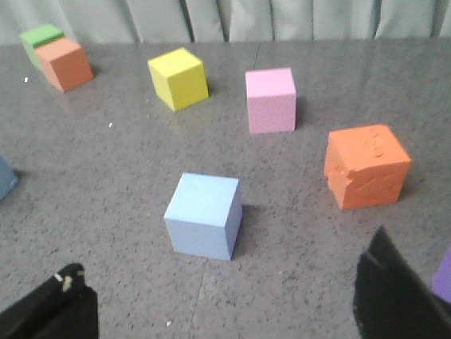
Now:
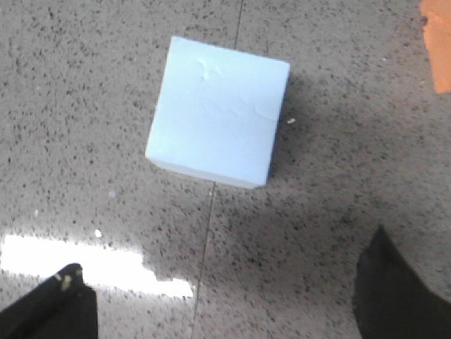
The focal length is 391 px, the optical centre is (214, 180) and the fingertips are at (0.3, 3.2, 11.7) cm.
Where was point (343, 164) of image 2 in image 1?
[287, 247]
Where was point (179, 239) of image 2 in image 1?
[182, 290]
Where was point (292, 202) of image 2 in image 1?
[255, 267]
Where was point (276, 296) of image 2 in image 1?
[245, 324]
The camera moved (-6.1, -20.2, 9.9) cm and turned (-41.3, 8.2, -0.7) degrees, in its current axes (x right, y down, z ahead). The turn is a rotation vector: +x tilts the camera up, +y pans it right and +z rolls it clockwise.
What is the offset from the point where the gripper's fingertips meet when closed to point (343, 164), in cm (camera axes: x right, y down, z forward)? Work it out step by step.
Same point in image 1: (287, 247)
Lens distortion: small
With the camera's turn undone = (287, 247) rotated by (41.3, -8.2, 0.7) degrees = (235, -59)
Parallax in y = -59 - 164 = -223 px
Pixels from centre = -59 - 180 = -239 px
Depth = (focal length × move down - pixels from centre × move ahead) / parallax = (391 × (-20.2) - (-239) × 9.9) / (-223) = (-7898.2 - (-2366.1)) / (-223) = -5532.1 / (-223) = 24.8 cm
Right of the camera = (x - centre x) × depth / focal length = (343 - 214) × 24.8 / 391 = 8.2 cm
Down from the camera = (y - centre y) × depth / focal length = (164 - 180) × 24.8 / 391 = -1.0 cm
From the fingertips = (right, down, depth) - fingertips = (8.2, -1.0, 24.8) - (0.3, 3.2, 11.7) = (7.9, -4.2, 13.1) cm
Would the fingertips close on that exact spot? no
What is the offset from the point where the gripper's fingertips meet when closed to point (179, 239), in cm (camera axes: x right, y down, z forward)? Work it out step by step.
Same point in image 1: (182, 290)
Lens distortion: small
With the camera's turn undone = (182, 290) rotated by (41.3, -8.2, 0.7) degrees = (118, -10)
Parallax in y = -10 - 239 = -249 px
Pixels from centre = -10 - 180 = -190 px
Depth = (focal length × move down - pixels from centre × move ahead) / parallax = (391 × (-20.2) - (-190) × 9.9) / (-249) = (-7898.2 - (-1881)) / (-249) = -6017.2 / (-249) = 24.2 cm
Right of the camera = (x - centre x) × depth / focal length = (179 - 214) × 24.2 / 391 = -2.2 cm
Down from the camera = (y - centre y) × depth / focal length = (239 - 180) × 24.2 / 391 = 3.7 cm
From the fingertips = (right, down, depth) - fingertips = (-2.2, 3.7, 24.2) - (0.3, 3.2, 11.7) = (-2.5, 0.5, 12.5) cm
Would the fingertips close on that exact spot? no
